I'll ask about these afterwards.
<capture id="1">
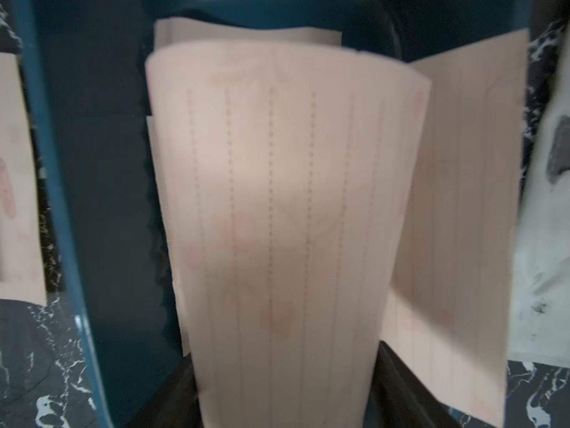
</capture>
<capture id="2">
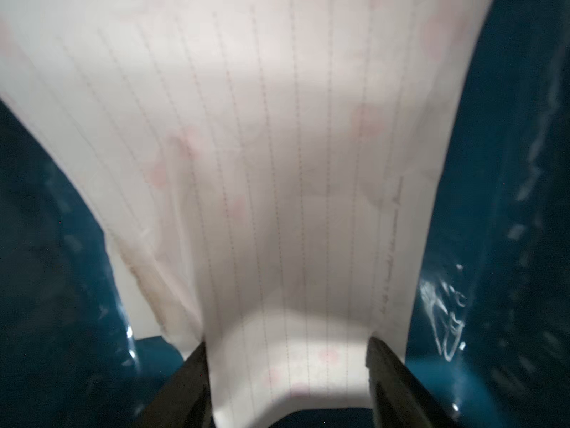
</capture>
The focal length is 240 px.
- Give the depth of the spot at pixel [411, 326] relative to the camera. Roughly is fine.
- ~9 centimetres
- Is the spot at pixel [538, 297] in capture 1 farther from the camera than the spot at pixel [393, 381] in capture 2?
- yep
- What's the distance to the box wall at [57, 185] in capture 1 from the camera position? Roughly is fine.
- ~9 centimetres
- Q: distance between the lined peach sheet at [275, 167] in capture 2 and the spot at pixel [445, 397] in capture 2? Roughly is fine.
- ~10 centimetres
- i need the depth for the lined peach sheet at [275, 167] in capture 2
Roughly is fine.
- ~6 centimetres
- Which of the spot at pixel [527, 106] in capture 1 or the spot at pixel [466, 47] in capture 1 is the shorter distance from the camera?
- the spot at pixel [466, 47] in capture 1
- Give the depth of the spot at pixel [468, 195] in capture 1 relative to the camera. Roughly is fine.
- ~9 centimetres
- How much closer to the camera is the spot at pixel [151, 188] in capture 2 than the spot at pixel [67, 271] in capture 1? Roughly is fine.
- 3 centimetres
